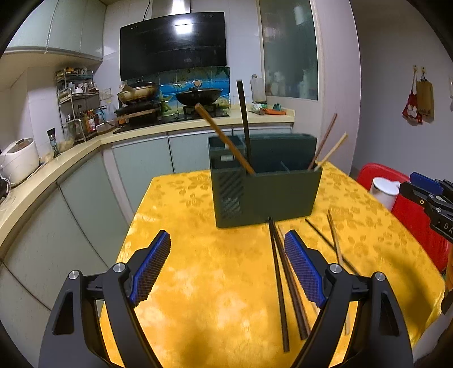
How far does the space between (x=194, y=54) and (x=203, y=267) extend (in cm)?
138.1

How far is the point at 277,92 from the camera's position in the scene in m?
1.12

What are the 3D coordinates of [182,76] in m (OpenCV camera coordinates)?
(-0.357, -0.919, 1.198)

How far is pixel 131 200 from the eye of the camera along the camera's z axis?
3.502 feet

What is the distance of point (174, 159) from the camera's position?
3.220 ft

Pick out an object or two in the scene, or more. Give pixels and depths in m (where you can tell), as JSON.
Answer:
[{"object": "rice cooker", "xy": [18, 159]}, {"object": "spice rack", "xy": [76, 99]}, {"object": "utensil holder", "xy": [266, 196], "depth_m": 0.308}]

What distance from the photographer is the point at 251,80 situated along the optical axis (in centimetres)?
124.8

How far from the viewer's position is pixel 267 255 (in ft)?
0.90

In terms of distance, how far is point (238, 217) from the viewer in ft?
1.08

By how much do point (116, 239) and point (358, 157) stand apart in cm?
272.1

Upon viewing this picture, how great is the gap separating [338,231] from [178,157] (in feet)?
2.92

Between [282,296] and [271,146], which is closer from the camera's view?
[282,296]

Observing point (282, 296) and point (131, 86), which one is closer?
point (282, 296)

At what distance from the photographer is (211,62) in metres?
1.08

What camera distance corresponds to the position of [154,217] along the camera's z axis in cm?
37.7

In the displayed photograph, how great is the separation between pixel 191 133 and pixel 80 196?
0.69 meters

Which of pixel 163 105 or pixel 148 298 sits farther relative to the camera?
pixel 163 105

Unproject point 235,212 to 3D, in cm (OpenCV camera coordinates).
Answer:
(1.7, 4.5, 32.2)
